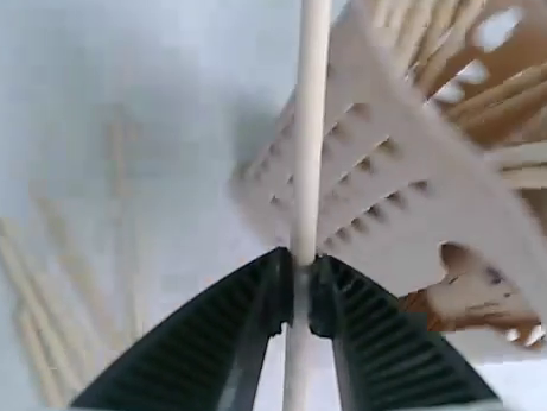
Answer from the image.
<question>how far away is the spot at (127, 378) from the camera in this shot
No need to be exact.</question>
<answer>0.09 m.</answer>
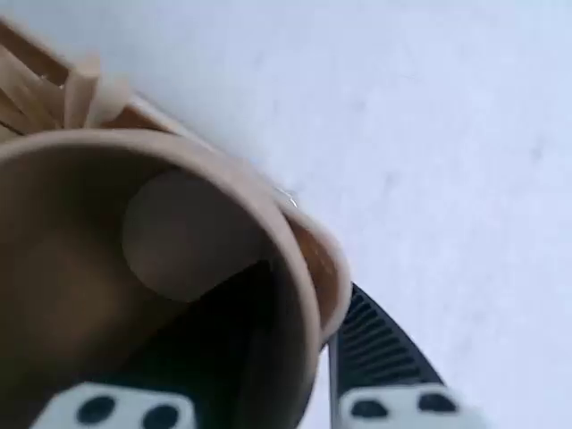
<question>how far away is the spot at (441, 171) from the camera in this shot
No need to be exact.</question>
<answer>0.25 m.</answer>
